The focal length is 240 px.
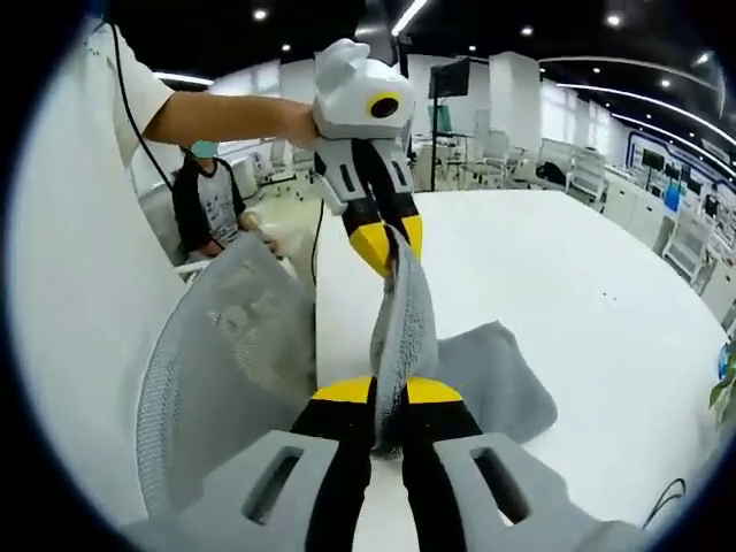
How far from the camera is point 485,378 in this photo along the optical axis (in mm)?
279

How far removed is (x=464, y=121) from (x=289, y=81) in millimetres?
3589

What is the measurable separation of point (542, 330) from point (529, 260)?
8.82 inches

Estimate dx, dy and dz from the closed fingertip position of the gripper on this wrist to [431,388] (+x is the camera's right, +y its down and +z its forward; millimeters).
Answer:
(11, -4, -32)

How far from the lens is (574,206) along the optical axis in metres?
0.826

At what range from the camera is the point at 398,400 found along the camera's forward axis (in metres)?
0.095

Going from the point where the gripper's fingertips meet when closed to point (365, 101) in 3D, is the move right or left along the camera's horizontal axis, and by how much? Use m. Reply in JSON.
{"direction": "left", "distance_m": 0.024}

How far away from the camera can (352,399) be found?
0.085 meters

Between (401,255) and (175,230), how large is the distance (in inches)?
43.84

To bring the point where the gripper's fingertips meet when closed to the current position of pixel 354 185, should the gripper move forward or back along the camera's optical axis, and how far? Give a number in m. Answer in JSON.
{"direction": "forward", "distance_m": 0.062}

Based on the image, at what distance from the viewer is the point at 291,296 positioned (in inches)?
15.52

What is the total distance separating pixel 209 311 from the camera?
24.2 cm

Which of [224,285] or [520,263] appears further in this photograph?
[520,263]

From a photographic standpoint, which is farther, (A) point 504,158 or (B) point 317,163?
(A) point 504,158

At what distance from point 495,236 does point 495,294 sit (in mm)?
249

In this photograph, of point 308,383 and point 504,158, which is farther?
point 504,158

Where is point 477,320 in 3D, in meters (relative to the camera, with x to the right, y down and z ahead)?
(0.159, 0.083, 0.373)

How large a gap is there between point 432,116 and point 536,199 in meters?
1.324

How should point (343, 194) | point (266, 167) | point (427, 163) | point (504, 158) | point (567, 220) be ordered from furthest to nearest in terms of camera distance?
point (266, 167) → point (504, 158) → point (427, 163) → point (567, 220) → point (343, 194)

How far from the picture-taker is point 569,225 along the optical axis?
65.7 centimetres

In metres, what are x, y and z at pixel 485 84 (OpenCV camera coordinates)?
(2.203, -3.899, 3.656)

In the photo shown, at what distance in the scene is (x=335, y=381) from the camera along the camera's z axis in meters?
0.300

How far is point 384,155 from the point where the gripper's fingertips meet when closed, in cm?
18.4

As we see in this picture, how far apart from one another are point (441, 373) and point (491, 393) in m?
0.075

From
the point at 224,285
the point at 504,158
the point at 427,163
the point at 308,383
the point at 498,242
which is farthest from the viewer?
the point at 504,158

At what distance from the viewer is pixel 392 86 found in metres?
0.148

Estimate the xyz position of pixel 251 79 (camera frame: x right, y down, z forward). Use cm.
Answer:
(-246.5, -361.5, 306.0)
